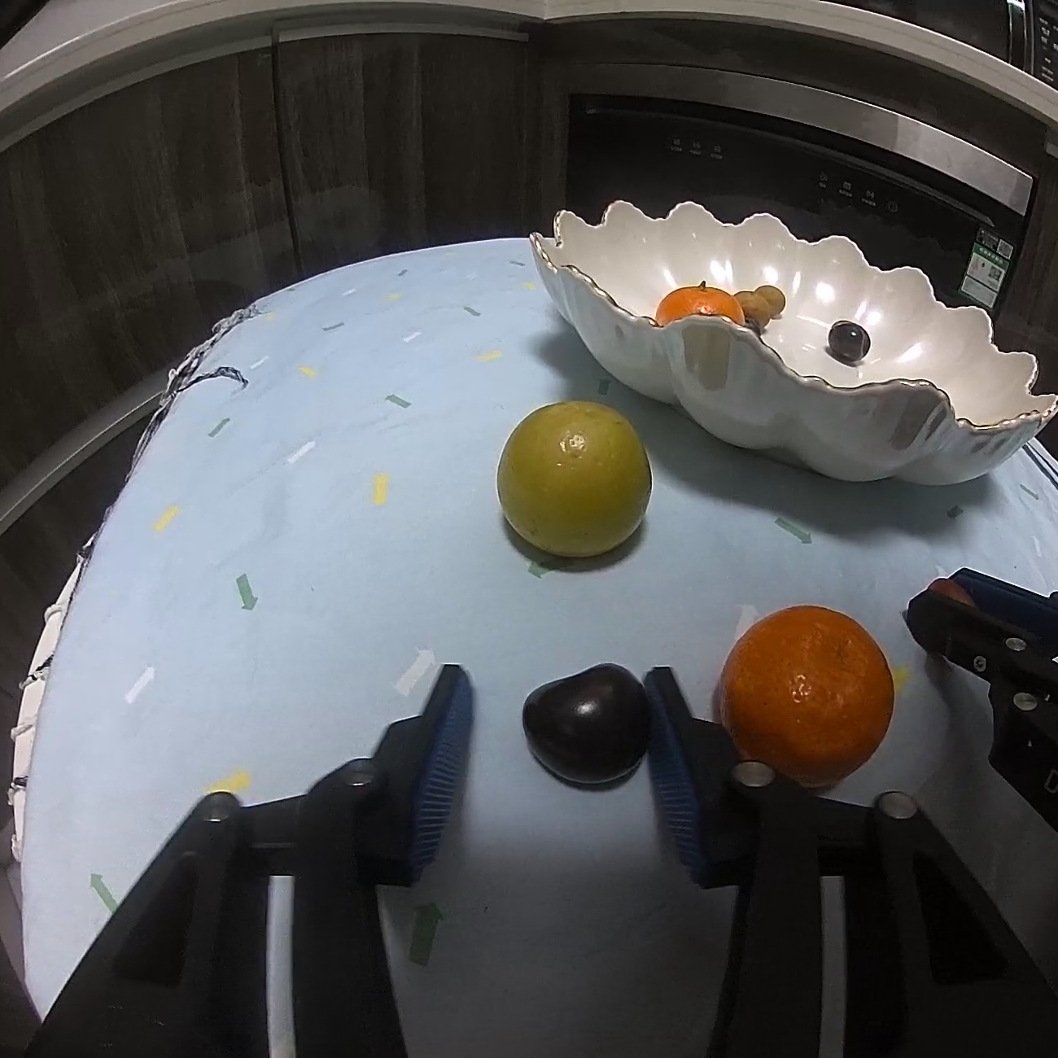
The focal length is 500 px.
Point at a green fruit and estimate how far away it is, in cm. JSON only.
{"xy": [572, 468], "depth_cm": 13.7}
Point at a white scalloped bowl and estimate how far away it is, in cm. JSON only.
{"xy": [934, 405], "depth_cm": 11.3}
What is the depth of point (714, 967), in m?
0.08
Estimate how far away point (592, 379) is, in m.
0.24
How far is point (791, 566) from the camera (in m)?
0.16
